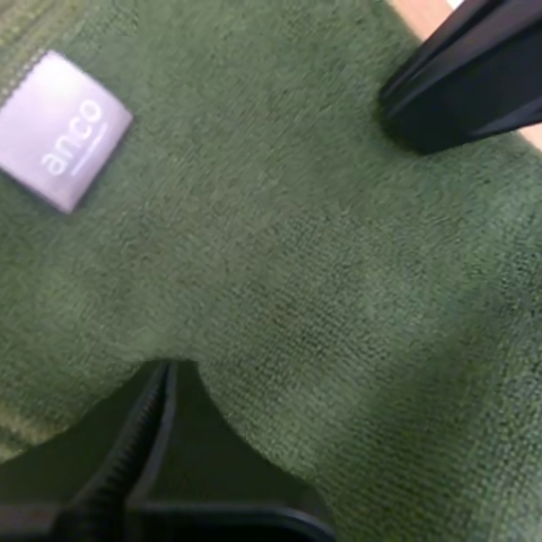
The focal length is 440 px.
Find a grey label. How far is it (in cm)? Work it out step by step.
Pixel: (53, 129)
Opposite edges: (18, 182), (94, 79)
Span in the image = √((94 - 18)² + (182 - 79)²) = 128 px
True span ≈ 3.1 cm
Depth = focal length · true span / span in the image = 440 · 3.1 / 128 = 10.7 cm
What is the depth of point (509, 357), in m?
0.13
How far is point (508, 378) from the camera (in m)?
0.13
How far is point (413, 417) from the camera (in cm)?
12.5
